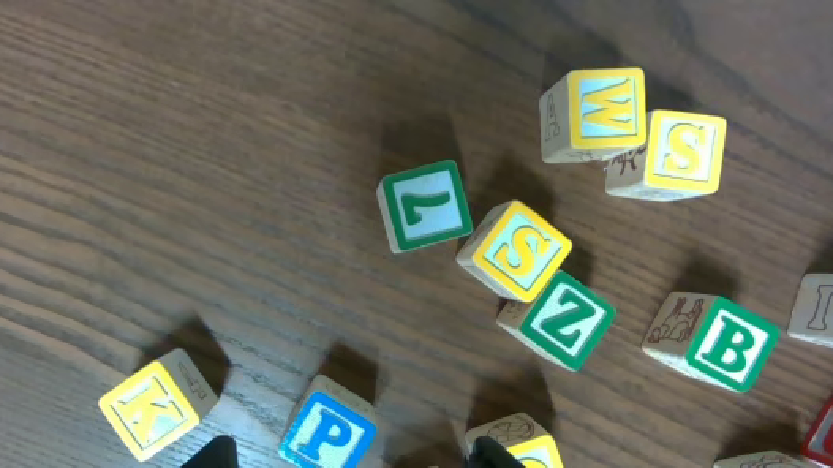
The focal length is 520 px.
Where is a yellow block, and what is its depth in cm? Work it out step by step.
Pixel: (146, 408)
Edges: (126, 379), (170, 443)
Size in pixels = √((170 - 126)² + (443 - 379)²) = 78 px
Real size ≈ 3.0 cm
Distance from the camera = focal length × real size / size in pixels = 520 × 3.0 / 78 = 20.0 cm
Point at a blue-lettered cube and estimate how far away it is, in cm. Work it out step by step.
Pixel: (332, 421)
Edges: (295, 411), (364, 453)
Size in pixels = √((364 - 295)² + (453 - 411)²) = 81 px
Real size ≈ 3.2 cm
Distance from the camera = focal length × real size / size in pixels = 520 × 3.2 / 81 = 20.5 cm
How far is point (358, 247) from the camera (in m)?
0.228
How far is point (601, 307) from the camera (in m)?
0.201
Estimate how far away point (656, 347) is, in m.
0.220
